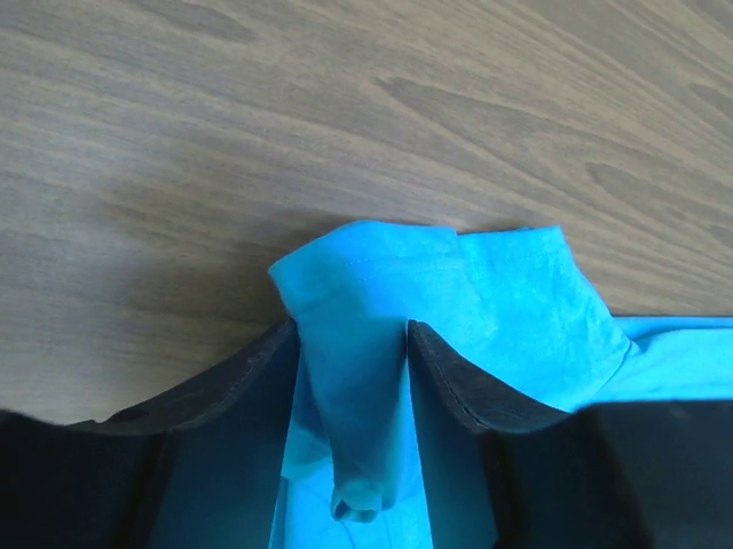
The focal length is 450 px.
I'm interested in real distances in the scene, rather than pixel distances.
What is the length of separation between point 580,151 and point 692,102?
0.093 m

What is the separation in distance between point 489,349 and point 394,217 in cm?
7.0

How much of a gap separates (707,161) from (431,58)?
197mm

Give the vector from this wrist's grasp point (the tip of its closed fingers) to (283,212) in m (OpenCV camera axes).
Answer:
(-0.027, -0.043, 0.022)

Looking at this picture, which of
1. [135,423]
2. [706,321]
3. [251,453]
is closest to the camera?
[135,423]

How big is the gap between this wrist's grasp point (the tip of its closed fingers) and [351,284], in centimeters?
1.5

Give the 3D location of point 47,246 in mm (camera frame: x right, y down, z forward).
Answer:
(-104, -11, 143)

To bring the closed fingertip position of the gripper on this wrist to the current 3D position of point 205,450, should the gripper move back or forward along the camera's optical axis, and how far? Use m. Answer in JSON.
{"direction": "back", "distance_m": 0.069}

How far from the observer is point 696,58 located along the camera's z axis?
254mm

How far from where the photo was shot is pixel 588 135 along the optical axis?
0.749 feet

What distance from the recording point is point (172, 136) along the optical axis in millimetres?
153

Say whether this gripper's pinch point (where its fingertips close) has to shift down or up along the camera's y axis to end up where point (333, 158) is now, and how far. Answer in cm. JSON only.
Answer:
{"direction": "up", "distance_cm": 6.5}

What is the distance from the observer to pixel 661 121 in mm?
249

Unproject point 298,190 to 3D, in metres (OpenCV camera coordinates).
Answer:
(-0.028, -0.035, 0.173)

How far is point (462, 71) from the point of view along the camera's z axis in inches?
7.66

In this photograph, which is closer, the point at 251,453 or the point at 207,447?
the point at 207,447

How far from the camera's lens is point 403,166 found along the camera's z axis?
7.46 inches

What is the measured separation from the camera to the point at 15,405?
0.145m

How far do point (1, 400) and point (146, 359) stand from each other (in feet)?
0.143

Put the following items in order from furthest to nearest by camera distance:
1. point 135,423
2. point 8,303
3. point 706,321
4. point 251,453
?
point 706,321 → point 8,303 → point 251,453 → point 135,423

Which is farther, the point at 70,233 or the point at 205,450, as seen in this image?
the point at 70,233

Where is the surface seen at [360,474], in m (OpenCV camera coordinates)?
(-0.003, 0.059, 0.135)

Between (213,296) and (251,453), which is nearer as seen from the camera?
(251,453)

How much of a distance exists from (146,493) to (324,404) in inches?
3.13

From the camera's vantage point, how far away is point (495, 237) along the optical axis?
0.657 feet

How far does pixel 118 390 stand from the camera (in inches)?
6.17

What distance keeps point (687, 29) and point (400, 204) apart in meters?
0.205
